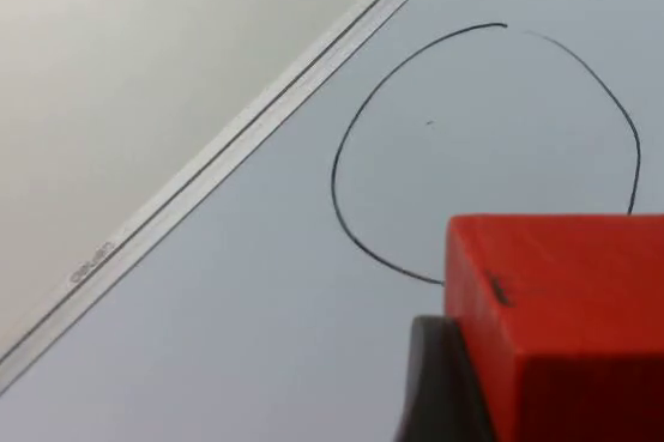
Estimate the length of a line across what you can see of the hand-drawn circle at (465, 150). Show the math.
Real span ≈ 14.0 cm
Edge pixels: (332, 201), (613, 95)
Span in the image = √((613 - 332)² + (201 - 95)²) = 300 px
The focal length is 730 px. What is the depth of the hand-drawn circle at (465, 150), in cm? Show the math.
Distance = focal length × real span / span in the image = 730 × 14.0 / 300 = 34.1 cm
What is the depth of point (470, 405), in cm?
8.8
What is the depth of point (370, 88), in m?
0.345
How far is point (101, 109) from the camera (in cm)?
34.8
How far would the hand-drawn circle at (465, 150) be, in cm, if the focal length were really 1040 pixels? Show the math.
Distance = focal length × real span / span in the image = 1040 × 14.0 / 300 = 48.5 cm
